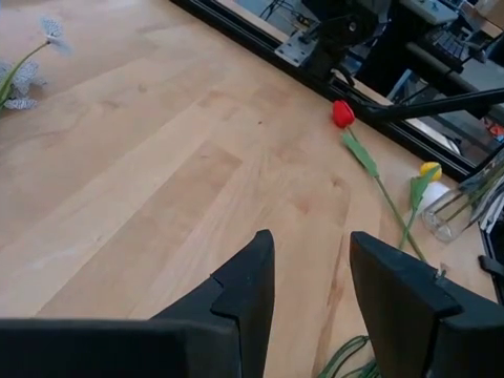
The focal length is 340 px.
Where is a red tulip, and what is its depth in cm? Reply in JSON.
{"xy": [342, 111], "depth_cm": 55.0}
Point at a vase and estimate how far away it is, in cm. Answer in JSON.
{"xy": [470, 204], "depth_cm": 45.7}
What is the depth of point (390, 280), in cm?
7.4
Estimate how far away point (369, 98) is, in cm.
65.5
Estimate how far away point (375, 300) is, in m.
0.083
